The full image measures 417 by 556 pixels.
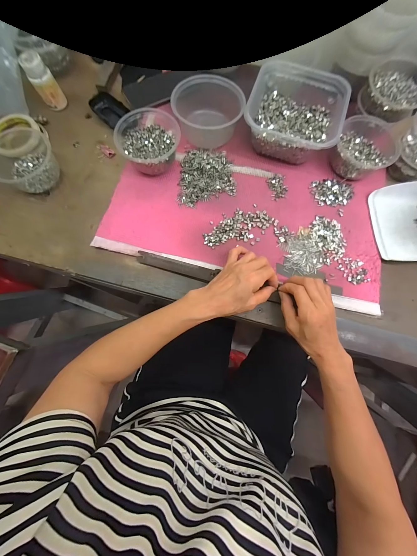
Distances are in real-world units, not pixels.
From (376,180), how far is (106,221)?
0.543 m

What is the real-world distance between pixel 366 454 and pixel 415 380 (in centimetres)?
136.2

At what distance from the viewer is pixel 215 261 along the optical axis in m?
0.392

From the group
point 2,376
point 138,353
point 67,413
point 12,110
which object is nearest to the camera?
point 67,413

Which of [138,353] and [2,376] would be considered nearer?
[138,353]

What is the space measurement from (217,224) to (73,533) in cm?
39.6

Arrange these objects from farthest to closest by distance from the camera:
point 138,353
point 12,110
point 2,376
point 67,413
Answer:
1. point 12,110
2. point 2,376
3. point 138,353
4. point 67,413

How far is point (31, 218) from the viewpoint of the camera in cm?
40.9

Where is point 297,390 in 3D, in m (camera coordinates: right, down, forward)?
(0.202, 0.256, 0.488)

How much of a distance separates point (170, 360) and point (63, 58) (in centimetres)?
73.4

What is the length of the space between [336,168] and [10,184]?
0.619 metres

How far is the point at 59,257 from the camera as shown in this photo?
1.301 ft

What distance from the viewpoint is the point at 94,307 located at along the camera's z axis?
34.54 inches

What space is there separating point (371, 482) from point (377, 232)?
15.36 inches

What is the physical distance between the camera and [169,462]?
223 millimetres

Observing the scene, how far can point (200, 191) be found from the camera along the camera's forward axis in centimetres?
41.5

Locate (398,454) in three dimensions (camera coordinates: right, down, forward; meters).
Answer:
(0.372, 0.346, 0.419)

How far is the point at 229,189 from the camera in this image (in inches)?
16.71

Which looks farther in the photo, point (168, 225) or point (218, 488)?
point (168, 225)

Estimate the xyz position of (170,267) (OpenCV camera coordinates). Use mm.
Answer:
(-68, -18, 378)

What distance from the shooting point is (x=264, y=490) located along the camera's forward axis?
0.237 m

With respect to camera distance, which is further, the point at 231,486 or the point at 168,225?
the point at 168,225

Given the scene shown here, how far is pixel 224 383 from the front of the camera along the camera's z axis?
20.58 inches
